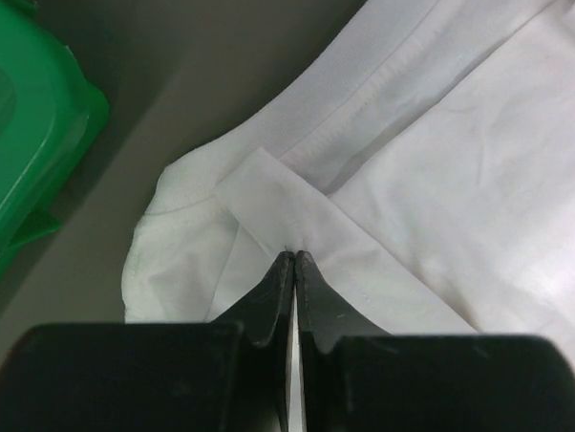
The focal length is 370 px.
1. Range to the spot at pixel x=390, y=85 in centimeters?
13.9 cm
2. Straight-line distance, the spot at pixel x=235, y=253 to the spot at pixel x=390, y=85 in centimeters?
8.9 cm
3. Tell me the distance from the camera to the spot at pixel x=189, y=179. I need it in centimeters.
14.4 cm
